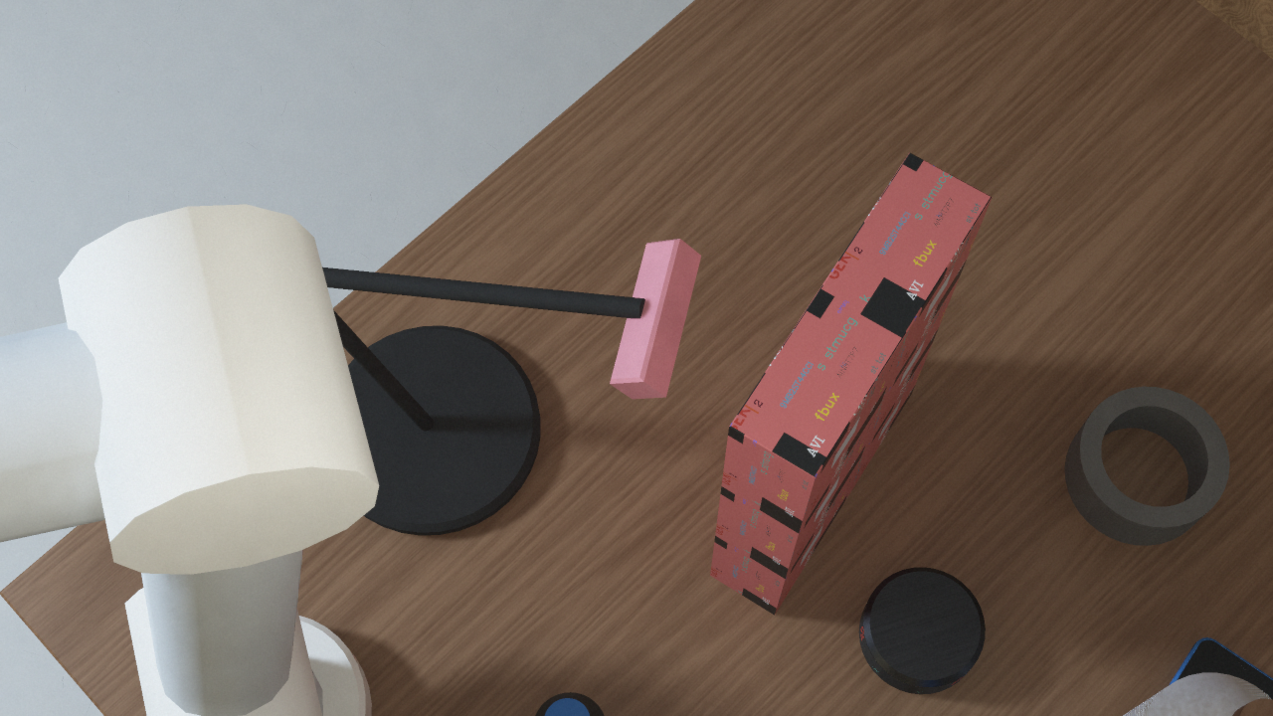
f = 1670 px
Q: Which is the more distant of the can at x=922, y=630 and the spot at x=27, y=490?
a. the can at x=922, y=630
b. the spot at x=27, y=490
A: a.
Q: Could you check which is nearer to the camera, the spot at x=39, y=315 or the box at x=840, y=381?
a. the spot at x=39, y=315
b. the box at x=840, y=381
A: b.
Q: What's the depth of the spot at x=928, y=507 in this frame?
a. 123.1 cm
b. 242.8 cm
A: a.
